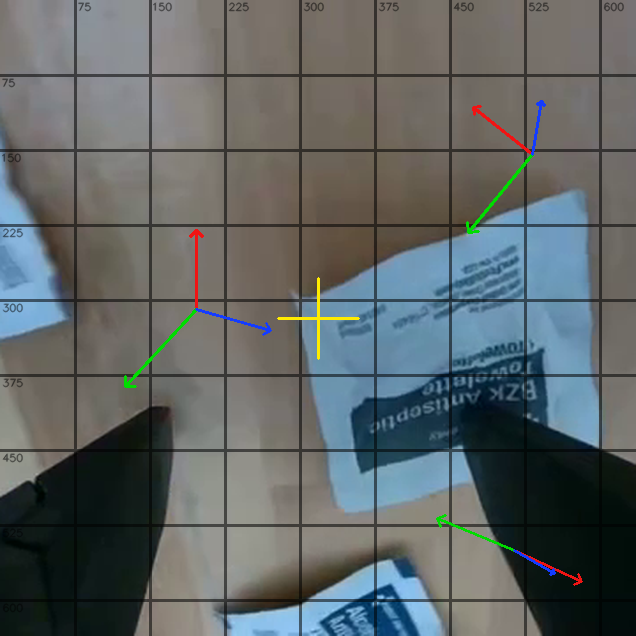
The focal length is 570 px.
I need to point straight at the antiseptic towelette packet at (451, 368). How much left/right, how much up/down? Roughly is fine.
Right by 0.02 m and up by 0.02 m
